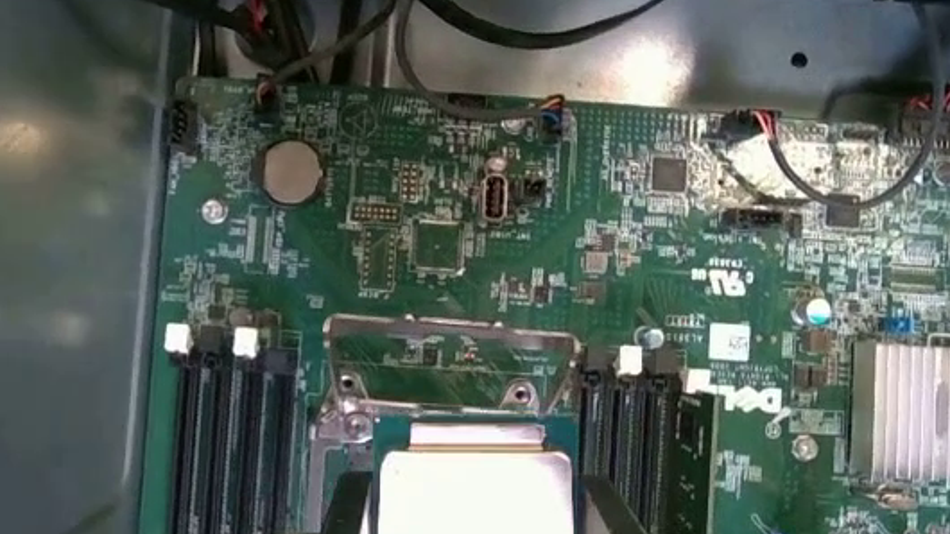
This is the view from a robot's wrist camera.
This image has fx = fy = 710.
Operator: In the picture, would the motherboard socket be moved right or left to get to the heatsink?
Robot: right
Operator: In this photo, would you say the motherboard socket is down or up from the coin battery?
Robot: down
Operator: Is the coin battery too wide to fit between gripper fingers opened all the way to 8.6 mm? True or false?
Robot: true
